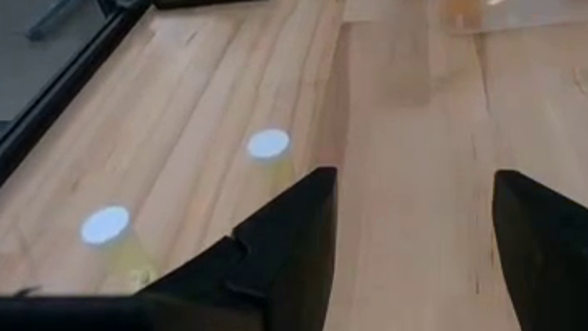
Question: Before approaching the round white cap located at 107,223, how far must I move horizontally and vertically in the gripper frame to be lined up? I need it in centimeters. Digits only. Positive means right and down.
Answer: -15.9, 10.7

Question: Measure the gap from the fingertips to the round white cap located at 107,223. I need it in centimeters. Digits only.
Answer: 25.0

